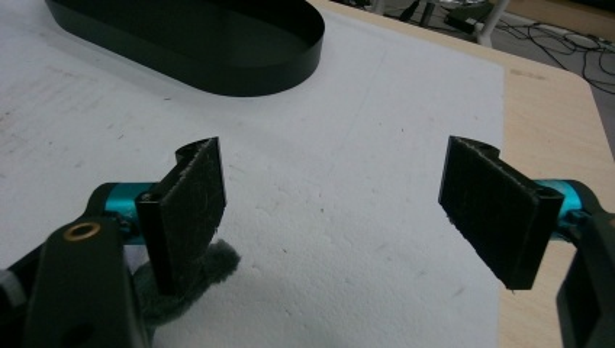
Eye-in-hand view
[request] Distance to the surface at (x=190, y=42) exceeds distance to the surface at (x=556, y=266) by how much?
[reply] 117 mm
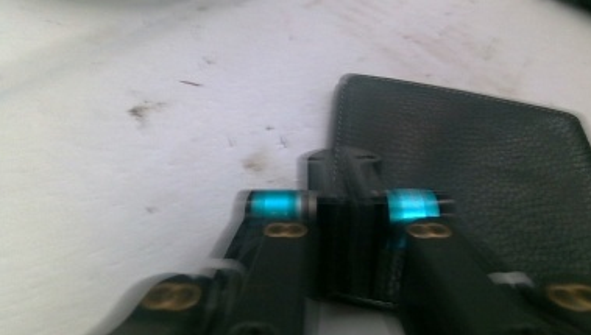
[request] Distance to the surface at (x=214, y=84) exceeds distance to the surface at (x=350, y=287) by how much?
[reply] 65 mm
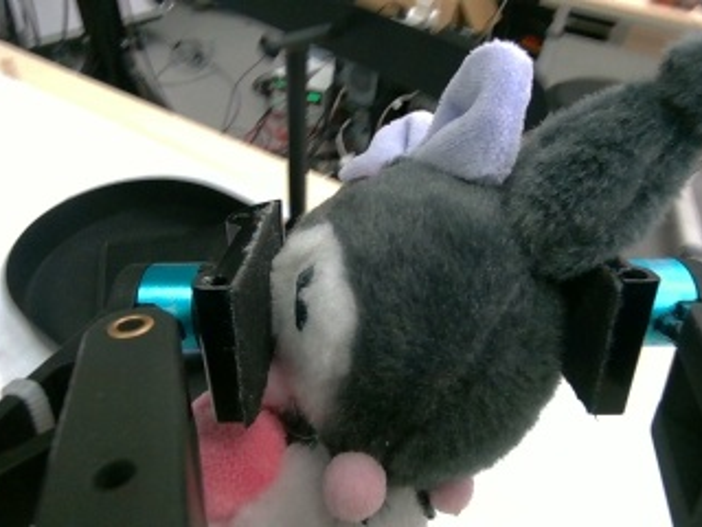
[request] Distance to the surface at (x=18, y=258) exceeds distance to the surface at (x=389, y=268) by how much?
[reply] 215 mm
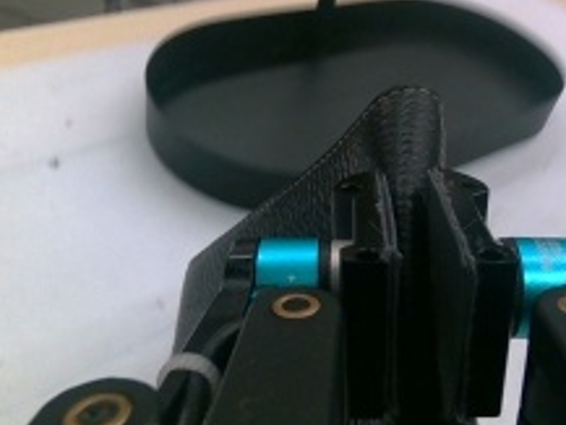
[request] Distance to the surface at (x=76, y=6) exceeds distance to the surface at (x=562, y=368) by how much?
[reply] 1635 mm
